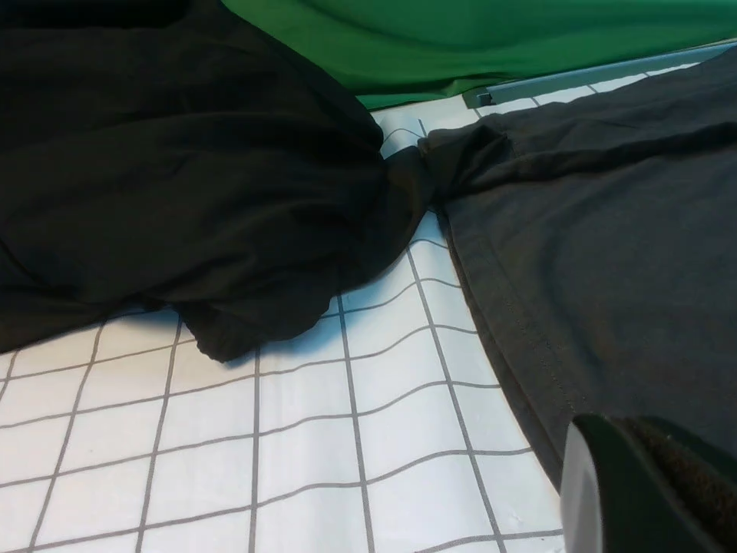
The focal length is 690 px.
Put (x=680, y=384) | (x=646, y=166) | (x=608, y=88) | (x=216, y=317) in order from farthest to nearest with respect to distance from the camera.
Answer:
(x=608, y=88), (x=646, y=166), (x=216, y=317), (x=680, y=384)

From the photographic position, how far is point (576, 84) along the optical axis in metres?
0.59

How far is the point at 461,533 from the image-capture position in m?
0.26

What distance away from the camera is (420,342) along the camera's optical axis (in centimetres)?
35.5

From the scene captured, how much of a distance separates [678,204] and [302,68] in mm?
247

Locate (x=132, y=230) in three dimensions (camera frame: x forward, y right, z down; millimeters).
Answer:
(360, -122, -24)

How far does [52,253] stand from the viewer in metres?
0.38

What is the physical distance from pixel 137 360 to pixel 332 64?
34.0 cm

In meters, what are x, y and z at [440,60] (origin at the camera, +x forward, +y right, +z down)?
(0.609, 0.063, -0.189)

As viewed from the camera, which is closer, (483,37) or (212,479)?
(212,479)

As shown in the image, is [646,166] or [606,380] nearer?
[606,380]

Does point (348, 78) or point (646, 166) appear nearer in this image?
point (646, 166)

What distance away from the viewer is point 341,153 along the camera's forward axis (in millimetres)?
442

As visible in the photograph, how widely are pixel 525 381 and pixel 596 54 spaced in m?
0.40

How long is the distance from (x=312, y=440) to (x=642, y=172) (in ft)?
0.87

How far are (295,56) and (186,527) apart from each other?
311 mm

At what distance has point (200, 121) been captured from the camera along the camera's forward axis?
1.295 feet

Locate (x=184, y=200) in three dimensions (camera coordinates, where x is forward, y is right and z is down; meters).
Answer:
(0.358, -0.095, -0.039)

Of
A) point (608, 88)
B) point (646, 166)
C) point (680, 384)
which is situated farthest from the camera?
point (608, 88)

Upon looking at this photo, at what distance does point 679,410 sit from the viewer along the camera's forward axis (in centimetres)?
28.7

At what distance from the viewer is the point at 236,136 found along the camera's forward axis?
0.40 m

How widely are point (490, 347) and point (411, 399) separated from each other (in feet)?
0.17

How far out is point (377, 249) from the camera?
40.7cm
